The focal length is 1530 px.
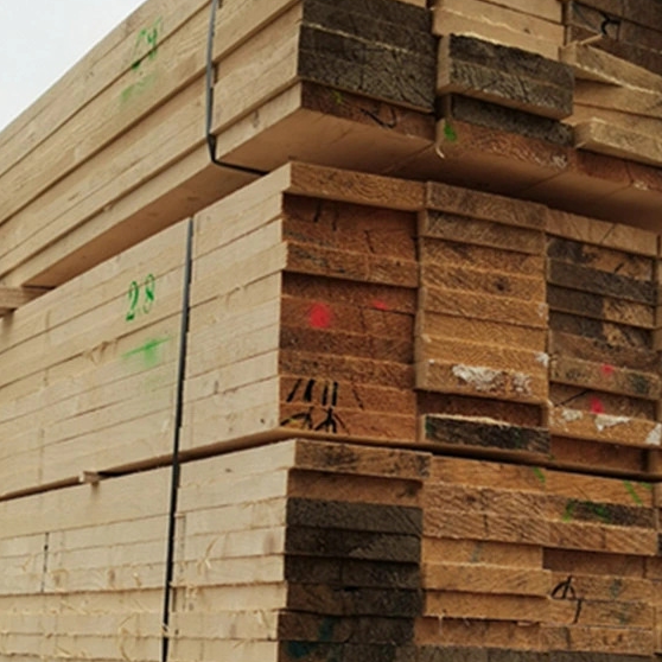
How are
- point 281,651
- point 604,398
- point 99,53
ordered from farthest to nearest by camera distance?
1. point 99,53
2. point 604,398
3. point 281,651

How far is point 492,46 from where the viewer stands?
16.6 ft

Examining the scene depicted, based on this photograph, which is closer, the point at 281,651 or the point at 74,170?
the point at 281,651

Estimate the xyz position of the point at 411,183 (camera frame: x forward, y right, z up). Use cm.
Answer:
(505, 26, 49)

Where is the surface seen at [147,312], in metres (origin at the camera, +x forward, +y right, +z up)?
(5.69, -0.68, 0.07)

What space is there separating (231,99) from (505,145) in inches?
36.9

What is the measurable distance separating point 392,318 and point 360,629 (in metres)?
1.00

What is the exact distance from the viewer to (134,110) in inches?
237

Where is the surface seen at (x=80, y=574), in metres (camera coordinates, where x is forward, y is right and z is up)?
(5.96, -0.97, -0.94)

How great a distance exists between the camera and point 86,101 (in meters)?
6.56

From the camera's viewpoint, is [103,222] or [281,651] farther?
[103,222]

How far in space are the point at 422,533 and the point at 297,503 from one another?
465mm

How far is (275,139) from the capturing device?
16.5ft

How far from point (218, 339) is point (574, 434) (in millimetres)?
1275

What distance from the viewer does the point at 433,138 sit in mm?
5011

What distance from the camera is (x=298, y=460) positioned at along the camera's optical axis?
464cm

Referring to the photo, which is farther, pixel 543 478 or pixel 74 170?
pixel 74 170

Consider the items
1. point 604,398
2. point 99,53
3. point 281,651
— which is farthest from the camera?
point 99,53

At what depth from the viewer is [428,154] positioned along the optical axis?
5.08 m

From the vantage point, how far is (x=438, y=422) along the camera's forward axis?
4932 mm

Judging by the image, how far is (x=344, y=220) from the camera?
4.98 m

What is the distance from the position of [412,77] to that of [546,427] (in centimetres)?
127

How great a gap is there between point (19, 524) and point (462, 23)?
3052 millimetres
